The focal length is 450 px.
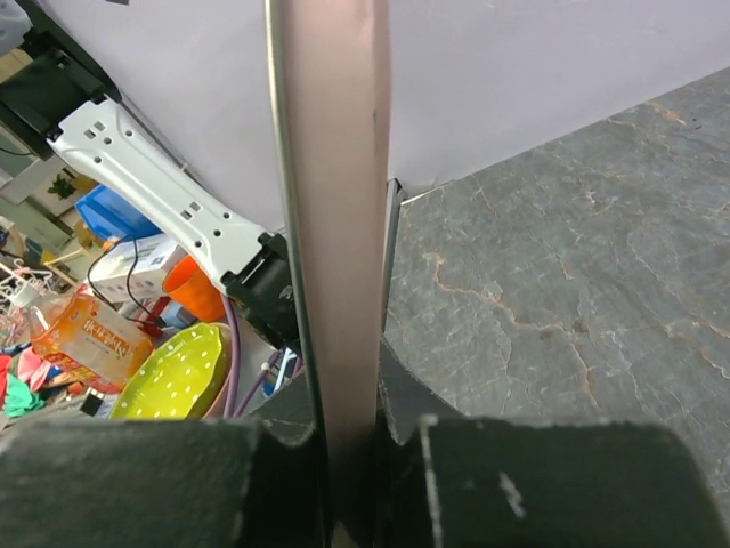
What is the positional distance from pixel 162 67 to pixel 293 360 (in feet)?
1.401

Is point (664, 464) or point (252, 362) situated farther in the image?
point (252, 362)

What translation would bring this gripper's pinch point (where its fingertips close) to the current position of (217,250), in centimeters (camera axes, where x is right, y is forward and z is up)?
(-12.2, 23.0, 4.1)

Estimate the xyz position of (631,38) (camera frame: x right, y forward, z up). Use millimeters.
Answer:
(308, 505, 271)

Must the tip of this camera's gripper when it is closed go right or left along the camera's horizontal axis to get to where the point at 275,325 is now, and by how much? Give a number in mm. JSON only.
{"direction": "left", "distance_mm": 73}

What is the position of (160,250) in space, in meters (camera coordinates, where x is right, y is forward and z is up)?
(-0.337, 0.737, 0.040)

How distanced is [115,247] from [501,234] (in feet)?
2.464

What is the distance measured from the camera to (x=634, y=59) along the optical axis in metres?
0.520

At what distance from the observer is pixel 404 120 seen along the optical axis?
61.4 cm

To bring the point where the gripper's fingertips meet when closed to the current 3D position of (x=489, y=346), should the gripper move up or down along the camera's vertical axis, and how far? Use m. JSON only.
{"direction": "down", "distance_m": 0.041}

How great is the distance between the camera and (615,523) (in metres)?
0.029

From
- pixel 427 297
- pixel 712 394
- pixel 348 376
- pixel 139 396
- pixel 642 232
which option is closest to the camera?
pixel 348 376

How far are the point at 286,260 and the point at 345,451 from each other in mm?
323

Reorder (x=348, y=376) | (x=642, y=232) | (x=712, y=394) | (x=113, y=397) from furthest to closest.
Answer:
(x=113, y=397)
(x=642, y=232)
(x=712, y=394)
(x=348, y=376)

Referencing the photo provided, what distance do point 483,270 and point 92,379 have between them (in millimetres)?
574

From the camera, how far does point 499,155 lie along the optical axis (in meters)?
0.626

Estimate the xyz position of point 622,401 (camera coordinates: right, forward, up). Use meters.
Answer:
(0.175, 0.297, -0.085)

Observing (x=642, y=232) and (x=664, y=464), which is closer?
(x=664, y=464)

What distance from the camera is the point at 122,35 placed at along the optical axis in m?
0.568

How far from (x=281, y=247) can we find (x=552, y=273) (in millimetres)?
245

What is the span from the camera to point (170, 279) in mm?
671

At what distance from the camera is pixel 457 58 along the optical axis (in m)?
0.545

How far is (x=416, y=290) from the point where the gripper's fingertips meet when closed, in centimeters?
34.3

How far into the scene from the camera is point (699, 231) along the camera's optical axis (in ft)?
1.147

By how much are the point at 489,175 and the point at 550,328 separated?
25.7 centimetres

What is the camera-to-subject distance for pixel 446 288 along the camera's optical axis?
18.20 inches

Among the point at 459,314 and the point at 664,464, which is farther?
the point at 459,314
